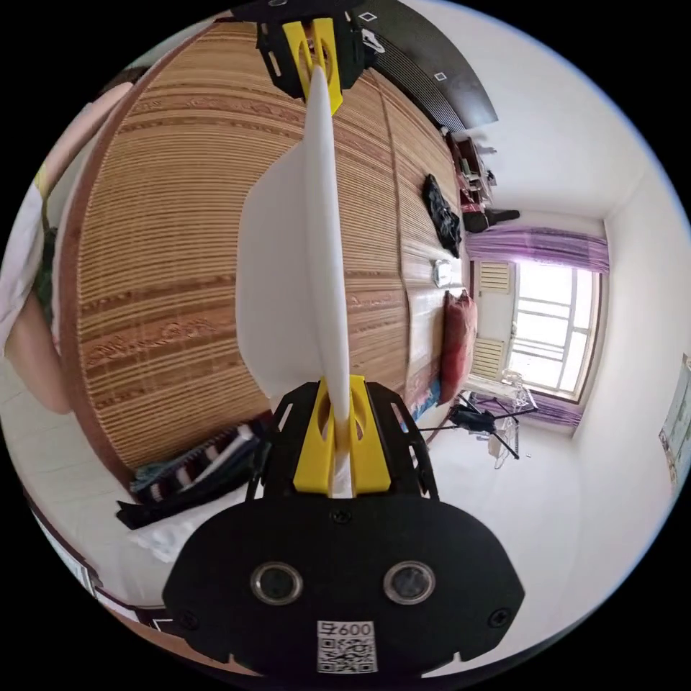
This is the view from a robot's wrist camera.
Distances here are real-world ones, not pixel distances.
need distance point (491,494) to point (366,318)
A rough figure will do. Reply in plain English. Point (491,494) and point (366,318) sit about 319 centimetres from each other.
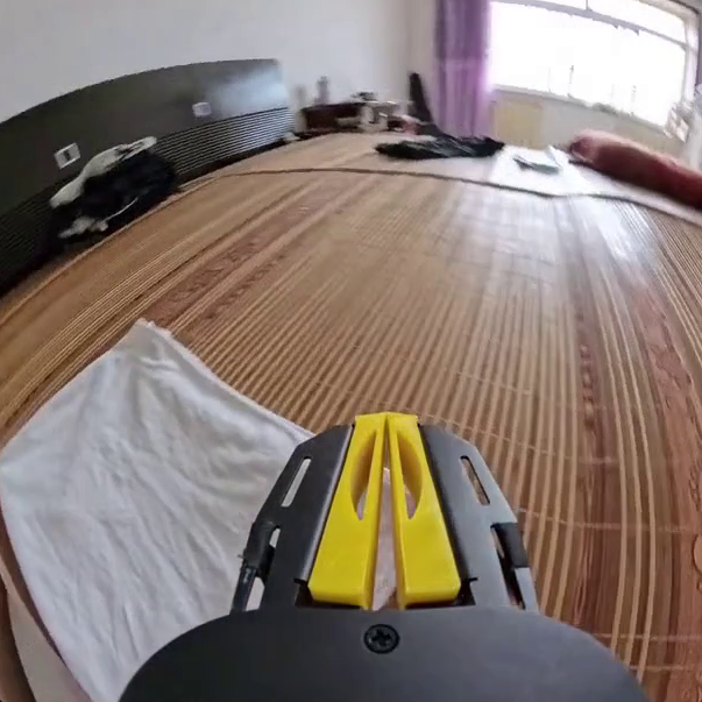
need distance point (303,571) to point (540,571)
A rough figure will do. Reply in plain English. Point (303,571) and point (540,571) sit about 23 centimetres from each other.
